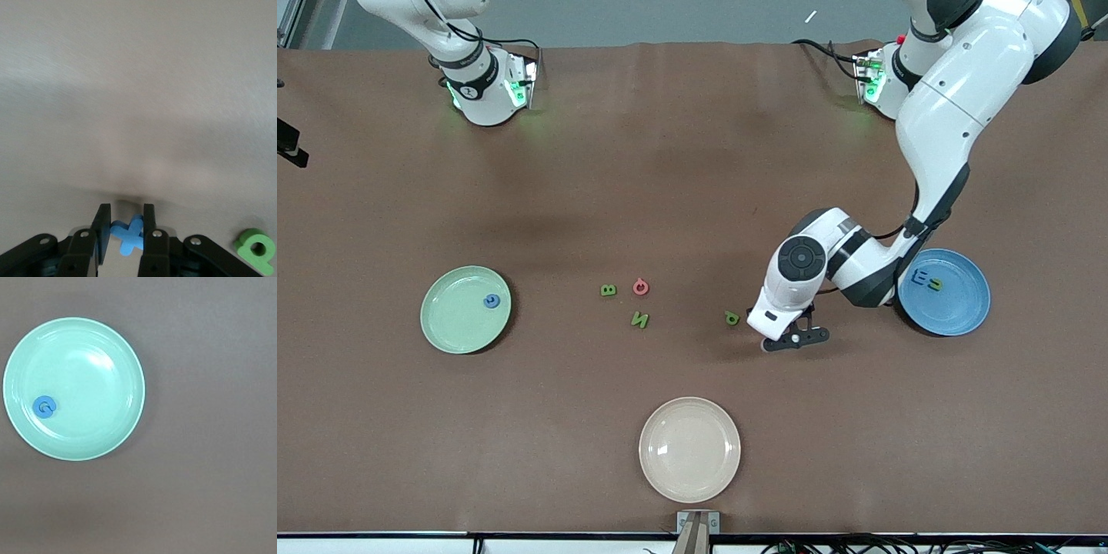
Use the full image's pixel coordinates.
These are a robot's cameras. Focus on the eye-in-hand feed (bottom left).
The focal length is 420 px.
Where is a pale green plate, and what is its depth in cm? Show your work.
Position in the image: (92, 376)
Edges: (42, 325), (106, 454)
Span in the image = √((106 - 42)² + (454 - 325)²) = 144 px
Actual span ≈ 19.9 cm
Depth = focal length × actual span / span in the image = 420 × 19.9 / 144 = 58.0 cm
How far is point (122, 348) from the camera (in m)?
0.580
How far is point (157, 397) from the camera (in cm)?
60.7
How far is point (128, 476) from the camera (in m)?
0.627
